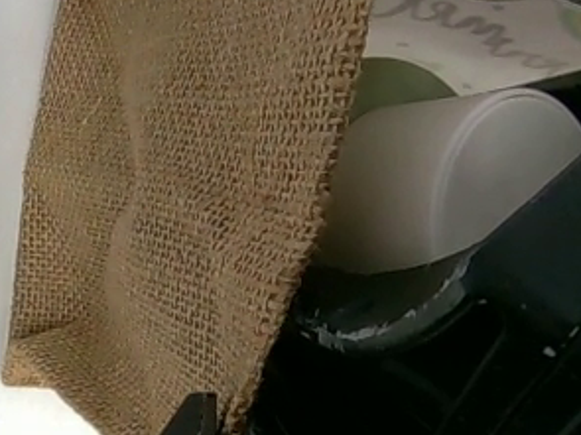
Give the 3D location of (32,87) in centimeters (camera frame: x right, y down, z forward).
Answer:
(-8.3, -4.1, 24.7)

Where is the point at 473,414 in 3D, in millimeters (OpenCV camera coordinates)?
(22, 24, 95)

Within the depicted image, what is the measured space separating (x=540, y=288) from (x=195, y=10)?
10.5 cm

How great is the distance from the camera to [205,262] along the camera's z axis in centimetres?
14.6

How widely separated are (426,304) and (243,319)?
0.128ft

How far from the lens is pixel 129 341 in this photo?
17.5 cm

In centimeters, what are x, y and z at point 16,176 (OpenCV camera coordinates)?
(-8.8, -1.3, 24.3)

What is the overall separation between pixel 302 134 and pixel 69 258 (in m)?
0.123

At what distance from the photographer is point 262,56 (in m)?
0.140

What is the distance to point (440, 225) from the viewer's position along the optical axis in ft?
0.439

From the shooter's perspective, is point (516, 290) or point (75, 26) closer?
point (516, 290)

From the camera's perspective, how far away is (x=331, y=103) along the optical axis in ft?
0.398

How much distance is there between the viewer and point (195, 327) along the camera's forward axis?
0.146 metres

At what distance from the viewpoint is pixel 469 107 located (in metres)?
0.144

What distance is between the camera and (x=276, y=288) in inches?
4.82

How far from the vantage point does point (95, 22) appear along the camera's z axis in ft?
0.772

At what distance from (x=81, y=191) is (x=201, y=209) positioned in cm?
8.1

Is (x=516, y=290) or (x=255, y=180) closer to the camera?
(x=516, y=290)

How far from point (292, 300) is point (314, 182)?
0.81 inches

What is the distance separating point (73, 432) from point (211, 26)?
157mm

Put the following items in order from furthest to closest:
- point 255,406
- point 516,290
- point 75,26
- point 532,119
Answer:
point 75,26
point 532,119
point 255,406
point 516,290

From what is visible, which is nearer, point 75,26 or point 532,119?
point 532,119

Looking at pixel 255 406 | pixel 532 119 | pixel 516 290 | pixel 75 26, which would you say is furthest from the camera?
pixel 75 26
